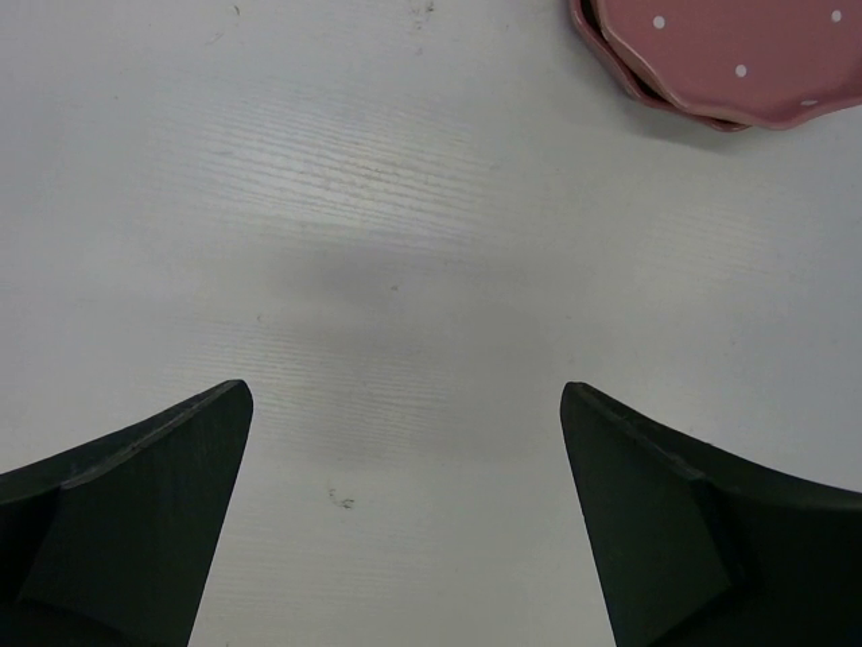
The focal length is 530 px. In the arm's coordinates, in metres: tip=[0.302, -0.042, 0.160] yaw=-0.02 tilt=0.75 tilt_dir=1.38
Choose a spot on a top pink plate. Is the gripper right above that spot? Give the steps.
Top pink plate: pixel (773, 64)
Where the gripper would land: (375, 324)
Offset right in the image: about 0.196 m
Offset up in the image: about 0.133 m
Image right, in the arm's axes = (cos(yaw), sin(yaw)) = (cos(-0.02), sin(-0.02)) = (1.000, -0.020)
Image up, in the arm's axes = (-sin(yaw), cos(yaw)) = (0.020, 1.000)
Move = offset right * image right + offset up * image up = 0.196 * (1.000, -0.020) + 0.133 * (0.020, 1.000) = (0.199, 0.129) m
Target = tip + move = (0.302, -0.042) + (0.199, 0.129) = (0.501, 0.087) m
Length of the move = sqrt(0.199^2 + 0.129^2) = 0.237 m
Lined up (within 0.02 m)? 0.237 >= 0.02, so no
